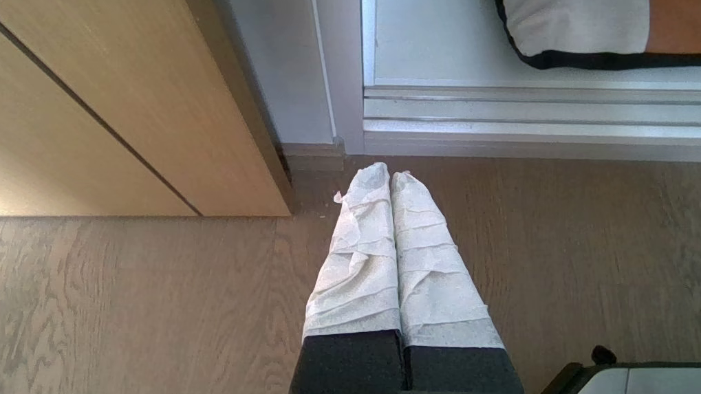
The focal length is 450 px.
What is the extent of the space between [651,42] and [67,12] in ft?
2.56

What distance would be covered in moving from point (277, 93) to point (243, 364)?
424 millimetres

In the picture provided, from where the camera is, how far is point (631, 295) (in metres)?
0.73

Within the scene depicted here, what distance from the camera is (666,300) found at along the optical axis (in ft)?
2.37

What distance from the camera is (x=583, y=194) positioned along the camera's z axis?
793mm

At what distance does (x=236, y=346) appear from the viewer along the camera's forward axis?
0.72 metres

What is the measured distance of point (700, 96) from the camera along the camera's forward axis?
77.5 centimetres

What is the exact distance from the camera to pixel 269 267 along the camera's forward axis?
0.76 meters

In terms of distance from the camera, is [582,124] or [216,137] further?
[582,124]

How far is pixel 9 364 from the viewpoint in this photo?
28.25 inches

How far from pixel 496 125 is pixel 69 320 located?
79.2cm

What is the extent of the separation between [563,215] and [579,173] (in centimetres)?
9.0

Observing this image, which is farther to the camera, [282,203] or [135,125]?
[282,203]

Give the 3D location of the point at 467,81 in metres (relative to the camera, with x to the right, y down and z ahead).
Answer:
(0.205, -0.203, 0.795)

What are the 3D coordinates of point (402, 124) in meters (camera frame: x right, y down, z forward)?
(0.088, -0.125, 0.776)

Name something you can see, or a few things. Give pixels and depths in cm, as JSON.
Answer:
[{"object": "cushion", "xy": [624, 9], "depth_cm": 68.8}]

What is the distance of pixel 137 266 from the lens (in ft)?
2.52
